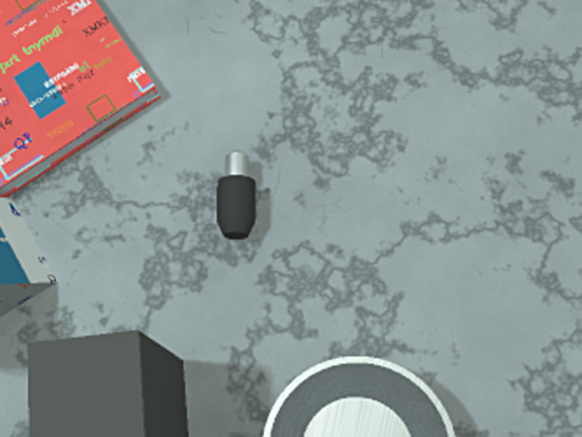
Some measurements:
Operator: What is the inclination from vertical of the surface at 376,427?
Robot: Around 90 degrees
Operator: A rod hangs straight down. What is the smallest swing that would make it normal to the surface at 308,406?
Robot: Around 62 degrees
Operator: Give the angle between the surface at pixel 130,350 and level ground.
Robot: Around 1 degree
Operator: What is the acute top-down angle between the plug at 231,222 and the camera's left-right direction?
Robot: Around 90 degrees
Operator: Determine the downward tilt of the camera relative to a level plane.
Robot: Around 70 degrees
